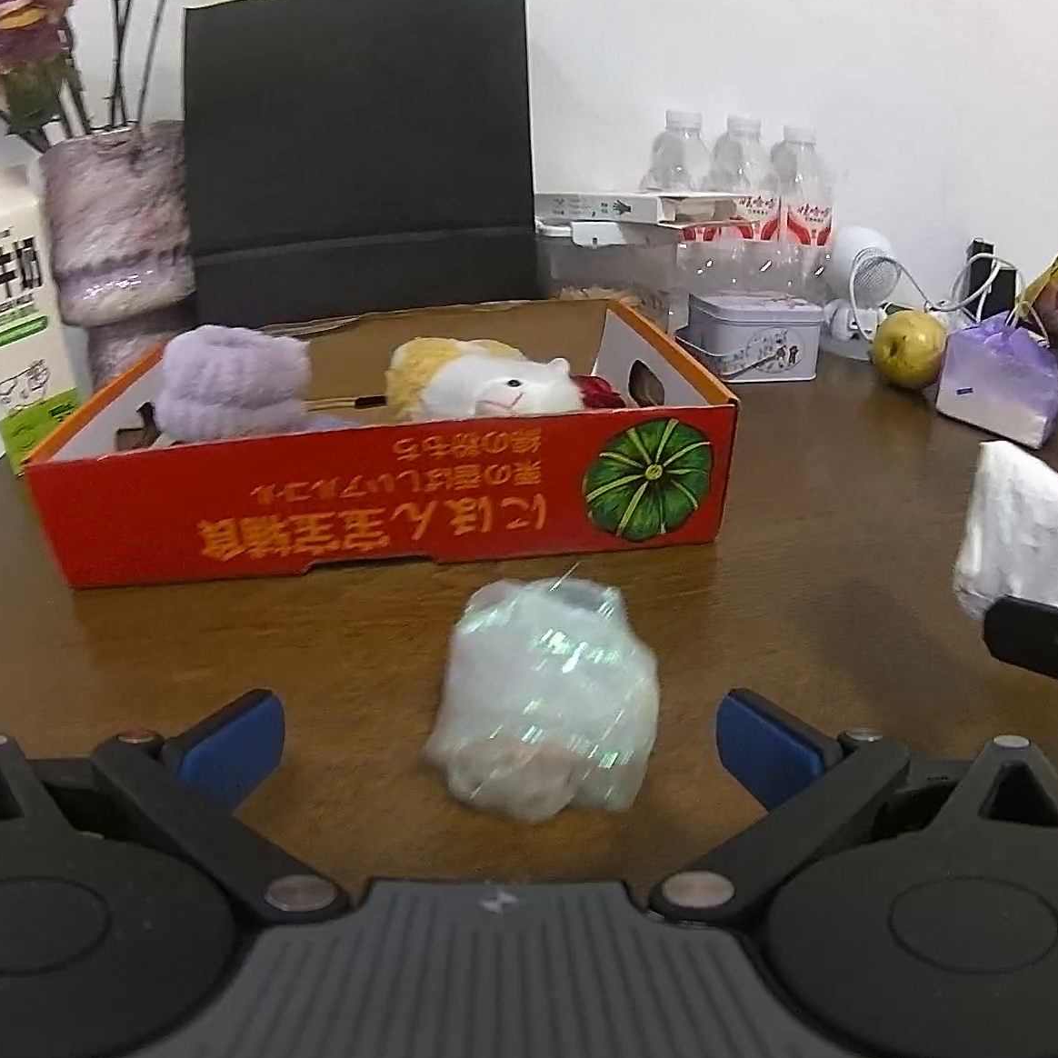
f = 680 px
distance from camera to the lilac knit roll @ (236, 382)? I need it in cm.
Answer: About 30.2 centimeters from the camera.
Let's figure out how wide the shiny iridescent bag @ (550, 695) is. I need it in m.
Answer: Looks like 0.058 meters.
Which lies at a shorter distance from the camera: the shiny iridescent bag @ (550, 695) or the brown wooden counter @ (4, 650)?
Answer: The shiny iridescent bag, I think.
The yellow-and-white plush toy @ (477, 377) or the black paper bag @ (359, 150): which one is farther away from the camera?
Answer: Farther: the black paper bag
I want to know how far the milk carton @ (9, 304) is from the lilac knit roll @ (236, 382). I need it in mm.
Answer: That's roughly 258 millimeters.
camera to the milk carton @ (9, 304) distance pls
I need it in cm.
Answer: I'd say 37.6 centimeters.
